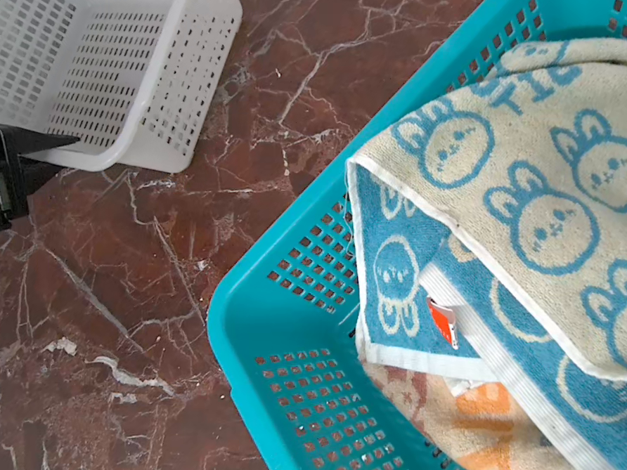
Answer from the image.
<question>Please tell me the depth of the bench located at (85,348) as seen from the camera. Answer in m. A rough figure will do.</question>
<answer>It's roughly 0.54 m from the lens.</answer>
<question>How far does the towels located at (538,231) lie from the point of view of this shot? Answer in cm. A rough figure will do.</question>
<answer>About 25 cm from the camera.</answer>
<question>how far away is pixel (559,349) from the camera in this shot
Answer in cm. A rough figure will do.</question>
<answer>Around 25 cm.</answer>
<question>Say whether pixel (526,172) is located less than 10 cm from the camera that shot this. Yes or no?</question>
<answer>No.</answer>
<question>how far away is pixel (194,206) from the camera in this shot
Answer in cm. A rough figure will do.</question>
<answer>The depth is 52 cm.</answer>
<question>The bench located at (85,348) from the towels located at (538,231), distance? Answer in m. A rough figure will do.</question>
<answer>Around 0.48 m, point to point.</answer>
